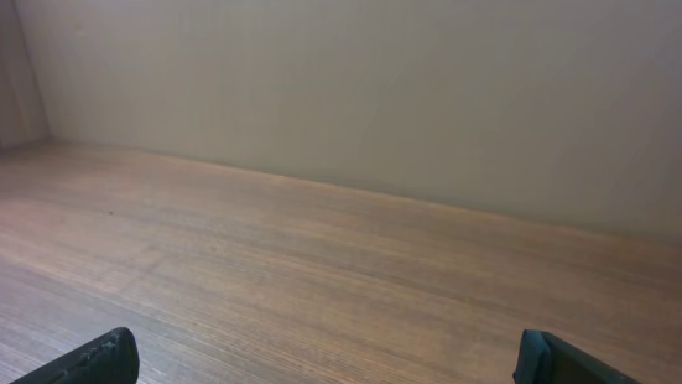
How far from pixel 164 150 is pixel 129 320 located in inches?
21.20

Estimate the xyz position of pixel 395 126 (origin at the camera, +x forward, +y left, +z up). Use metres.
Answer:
(0.631, -0.085, 0.101)

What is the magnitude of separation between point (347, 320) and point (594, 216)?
407 mm

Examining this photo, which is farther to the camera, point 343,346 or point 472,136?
point 472,136

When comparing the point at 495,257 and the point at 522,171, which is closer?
the point at 495,257

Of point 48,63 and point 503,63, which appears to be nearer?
point 503,63

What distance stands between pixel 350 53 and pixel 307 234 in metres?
0.286

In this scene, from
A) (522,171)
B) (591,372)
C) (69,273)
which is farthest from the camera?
(522,171)

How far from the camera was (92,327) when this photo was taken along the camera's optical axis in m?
0.362

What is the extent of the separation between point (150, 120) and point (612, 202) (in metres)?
0.829

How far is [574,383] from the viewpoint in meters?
0.076

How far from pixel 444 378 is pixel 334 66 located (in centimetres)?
47.6

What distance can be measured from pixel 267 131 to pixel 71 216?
334 mm

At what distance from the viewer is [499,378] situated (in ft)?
1.054

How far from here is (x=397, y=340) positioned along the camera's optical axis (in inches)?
14.10

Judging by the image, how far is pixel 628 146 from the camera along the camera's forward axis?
1.712ft

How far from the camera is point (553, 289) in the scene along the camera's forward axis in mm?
431

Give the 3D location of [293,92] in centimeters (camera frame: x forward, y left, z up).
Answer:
(67.6, 7.9, 16.6)

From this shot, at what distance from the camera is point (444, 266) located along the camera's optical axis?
0.468m

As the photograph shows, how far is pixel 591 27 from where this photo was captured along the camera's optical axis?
0.492 meters

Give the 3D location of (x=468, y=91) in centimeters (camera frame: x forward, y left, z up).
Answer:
(57.2, -18.0, 14.2)

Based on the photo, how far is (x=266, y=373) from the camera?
32.1cm

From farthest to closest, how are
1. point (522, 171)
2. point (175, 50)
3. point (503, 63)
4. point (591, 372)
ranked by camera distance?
point (175, 50) > point (522, 171) > point (503, 63) > point (591, 372)
